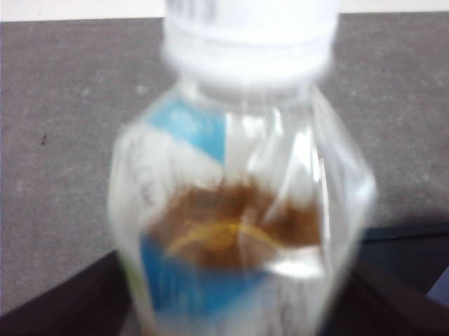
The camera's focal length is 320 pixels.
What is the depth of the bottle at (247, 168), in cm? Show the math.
Real size ~ 25.3 cm
Endpoints: (111, 168), (369, 168)
Apparent size = 369 - 111 = 258 px
Distance from the camera = focal length * real size / apparent size = 320 * 25.3 / 258 = 31.4 cm
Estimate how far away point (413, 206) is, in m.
0.287
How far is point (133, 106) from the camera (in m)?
0.376
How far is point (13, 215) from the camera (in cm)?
26.9
